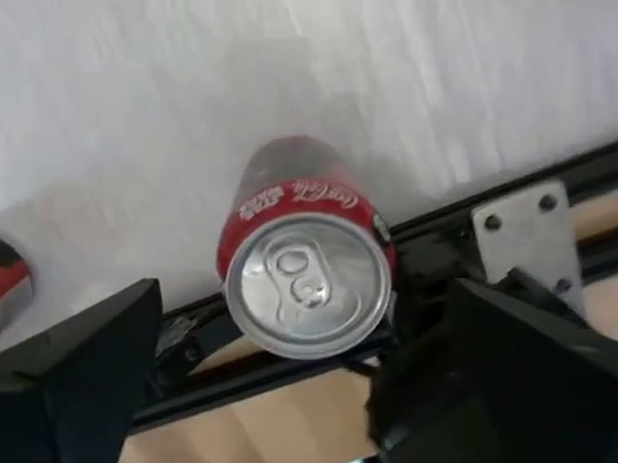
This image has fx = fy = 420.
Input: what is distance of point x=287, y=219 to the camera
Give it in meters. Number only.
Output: 0.133
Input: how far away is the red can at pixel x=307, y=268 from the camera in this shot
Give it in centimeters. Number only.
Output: 13.7
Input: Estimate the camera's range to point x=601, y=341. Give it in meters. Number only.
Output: 0.073
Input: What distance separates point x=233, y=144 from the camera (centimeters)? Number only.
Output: 23.7
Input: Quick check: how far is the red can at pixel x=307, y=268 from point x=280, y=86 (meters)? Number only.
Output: 0.130
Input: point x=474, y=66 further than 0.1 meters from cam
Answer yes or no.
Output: Yes.
